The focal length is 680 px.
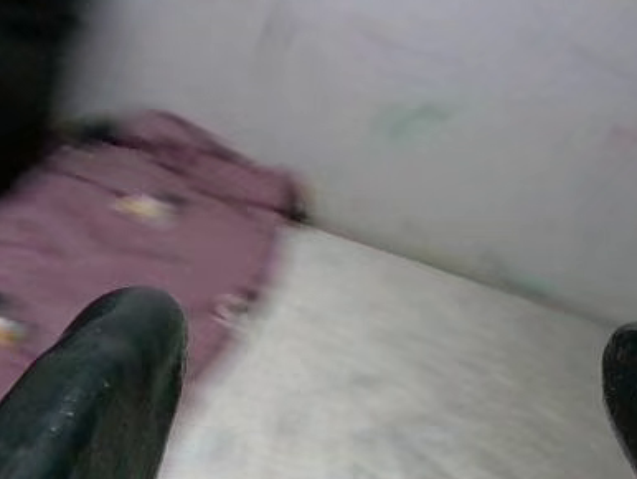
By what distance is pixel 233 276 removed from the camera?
38.66 inches

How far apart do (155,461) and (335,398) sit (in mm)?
749

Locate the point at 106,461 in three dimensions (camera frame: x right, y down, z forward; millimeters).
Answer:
(-22, 23, 70)

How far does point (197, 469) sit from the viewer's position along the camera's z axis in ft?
2.090

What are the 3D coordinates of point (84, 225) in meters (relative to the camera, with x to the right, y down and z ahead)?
(-0.332, -0.018, 0.982)

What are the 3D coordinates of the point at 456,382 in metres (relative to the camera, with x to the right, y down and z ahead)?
(0.197, 0.205, 0.941)

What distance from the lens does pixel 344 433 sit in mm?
758

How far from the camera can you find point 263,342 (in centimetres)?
89.3

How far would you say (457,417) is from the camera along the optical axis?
857 millimetres

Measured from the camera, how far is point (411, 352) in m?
0.990

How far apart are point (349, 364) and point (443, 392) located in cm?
13.6

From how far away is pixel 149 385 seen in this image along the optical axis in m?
0.083

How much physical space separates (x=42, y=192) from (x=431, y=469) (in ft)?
2.327

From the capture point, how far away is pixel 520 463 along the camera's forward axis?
0.800 m

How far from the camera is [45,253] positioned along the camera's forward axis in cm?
89.8

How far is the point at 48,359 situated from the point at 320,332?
896 millimetres
